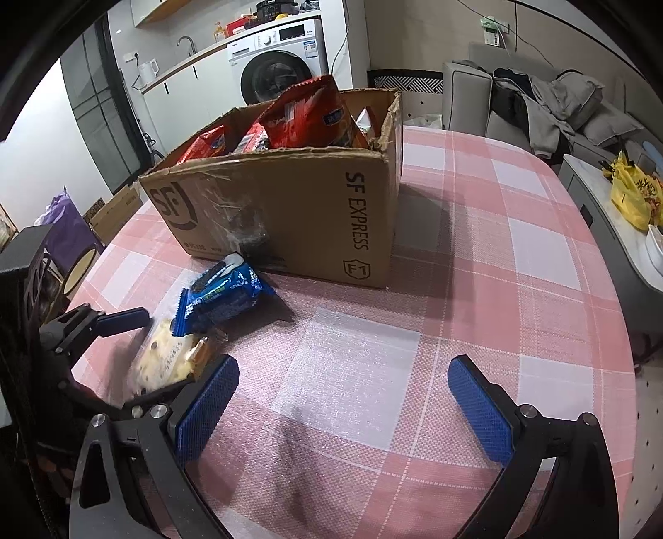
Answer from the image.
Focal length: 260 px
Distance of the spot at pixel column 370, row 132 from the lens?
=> About 0.214 m
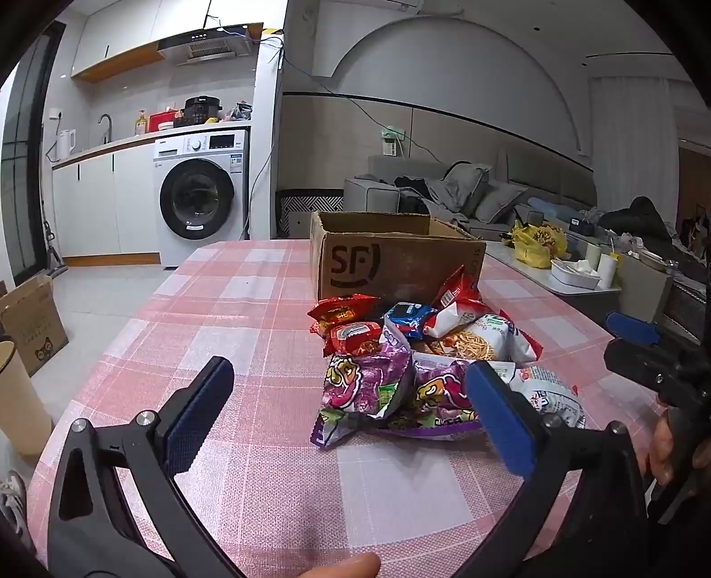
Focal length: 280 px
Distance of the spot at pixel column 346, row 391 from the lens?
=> About 0.226 m
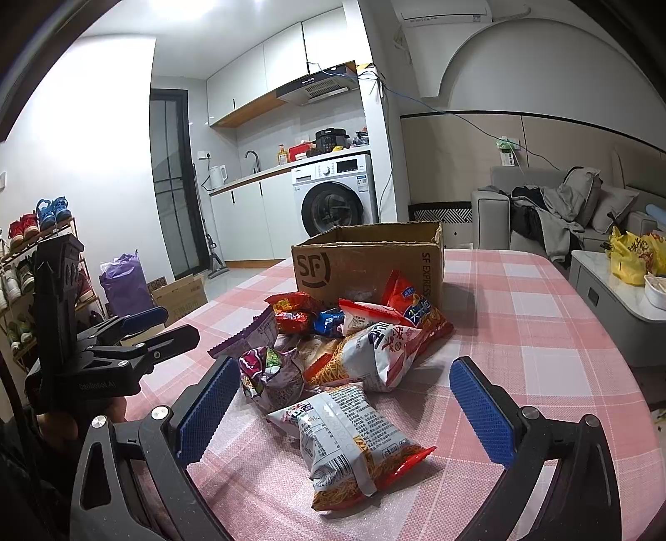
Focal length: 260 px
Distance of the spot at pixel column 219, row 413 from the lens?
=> About 0.083 m
